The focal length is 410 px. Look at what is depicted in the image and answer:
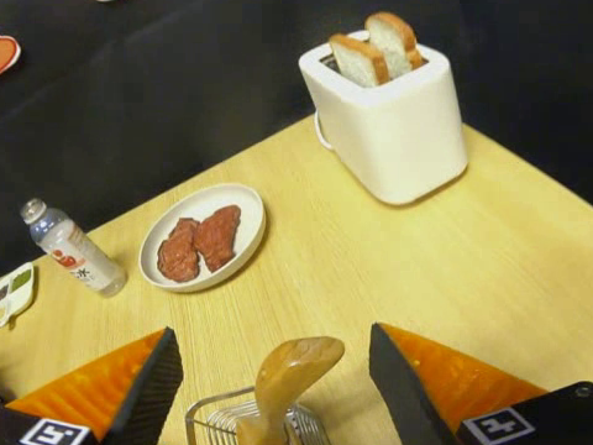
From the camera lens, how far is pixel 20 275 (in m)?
0.680

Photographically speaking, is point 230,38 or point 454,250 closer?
point 454,250

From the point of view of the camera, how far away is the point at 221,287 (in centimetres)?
47.6

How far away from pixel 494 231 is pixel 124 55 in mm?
611

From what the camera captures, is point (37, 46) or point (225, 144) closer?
point (37, 46)

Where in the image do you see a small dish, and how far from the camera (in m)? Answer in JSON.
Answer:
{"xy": [9, 297], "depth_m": 0.635}

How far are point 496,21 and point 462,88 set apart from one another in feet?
0.696

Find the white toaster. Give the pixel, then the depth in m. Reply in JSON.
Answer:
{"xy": [388, 121], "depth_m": 0.361}

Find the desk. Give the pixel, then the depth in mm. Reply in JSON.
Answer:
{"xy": [521, 288], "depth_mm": 309}

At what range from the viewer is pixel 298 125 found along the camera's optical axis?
698 mm

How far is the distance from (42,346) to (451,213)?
618 millimetres

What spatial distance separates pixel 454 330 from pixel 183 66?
1.939ft

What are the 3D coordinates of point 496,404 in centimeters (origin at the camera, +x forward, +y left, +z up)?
(8.9, -5.5, -5.9)

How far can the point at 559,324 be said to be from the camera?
266 mm

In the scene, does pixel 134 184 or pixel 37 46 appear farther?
pixel 134 184

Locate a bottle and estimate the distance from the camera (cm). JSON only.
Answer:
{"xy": [72, 249], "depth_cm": 47.7}

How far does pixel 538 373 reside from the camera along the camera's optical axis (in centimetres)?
24.7

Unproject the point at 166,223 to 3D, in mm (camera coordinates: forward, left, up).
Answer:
(596, 202, -5)

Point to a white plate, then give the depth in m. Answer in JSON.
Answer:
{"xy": [201, 236], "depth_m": 0.542}

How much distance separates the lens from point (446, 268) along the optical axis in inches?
14.34

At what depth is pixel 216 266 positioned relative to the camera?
1.568ft

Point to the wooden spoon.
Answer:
[281,407]

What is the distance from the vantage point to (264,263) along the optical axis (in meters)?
0.478
